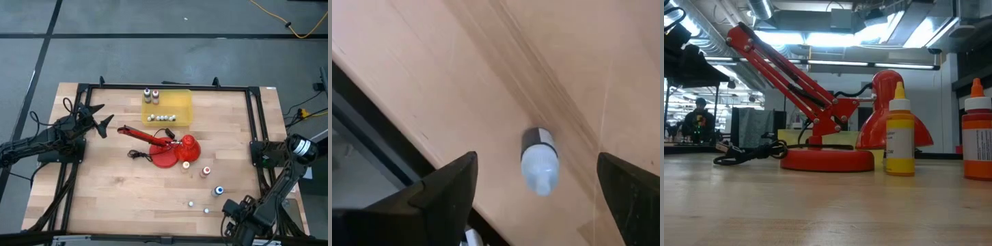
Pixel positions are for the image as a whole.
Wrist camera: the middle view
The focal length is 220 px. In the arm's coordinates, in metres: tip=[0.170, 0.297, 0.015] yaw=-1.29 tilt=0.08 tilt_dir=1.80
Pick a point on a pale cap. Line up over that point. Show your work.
Pale cap: at (539, 159)
Spot straight below the gripper: (541, 161)
Gap right in the image ~ -0.001 m
Gap up in the image ~ 0.010 m
Image right, in the arm's axes = (cos(yaw), sin(yaw)) = (cos(-1.29), sin(-1.29)) = (0.277, -0.961)
Image up, in the arm's axes = (-sin(yaw), cos(yaw)) = (0.961, 0.277)
Move = gap right * image right + gap up * image up = -0.001 * (0.277, -0.961) + 0.010 * (0.961, 0.277) = (0.009, 0.004) m
Target = tip + move = (0.170, 0.297) + (0.009, 0.004) = (0.179, 0.301) m
Distance to move = sqrt(0.009**2 + 0.004**2) = 0.010 m
Lined up already (within 0.02 m)? 0.010 < 0.02, so yes
